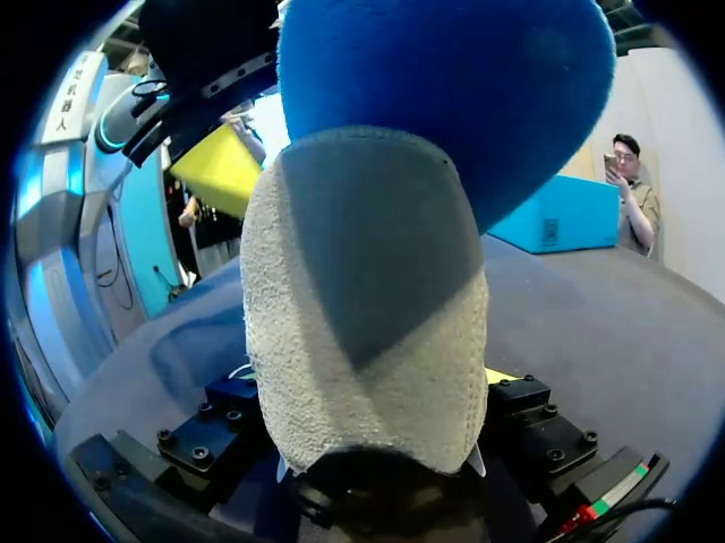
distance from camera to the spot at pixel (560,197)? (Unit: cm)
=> That's 30.7 centimeters.
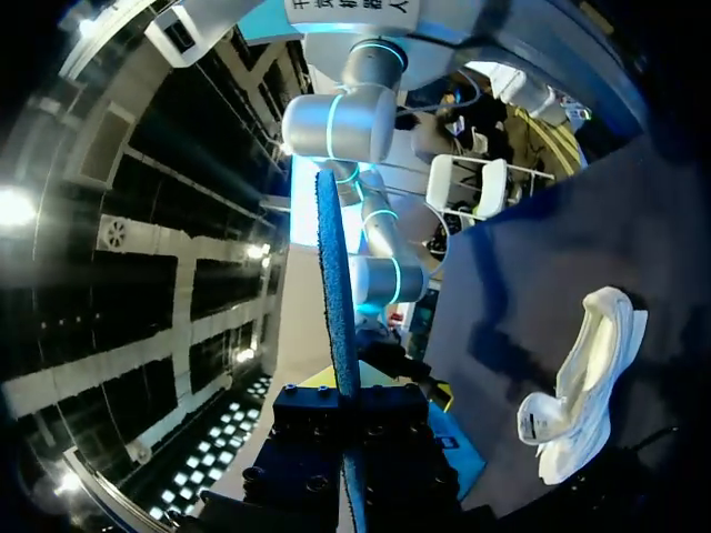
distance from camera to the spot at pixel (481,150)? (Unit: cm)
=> That's 155.3 centimeters.
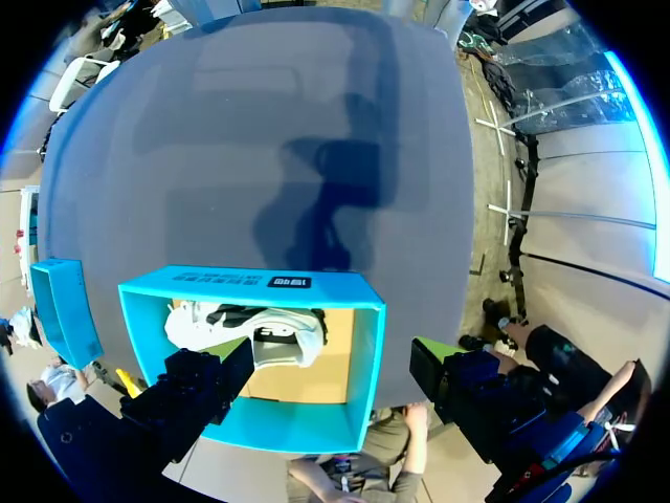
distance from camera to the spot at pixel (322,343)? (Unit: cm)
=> That's 30.6 centimeters.
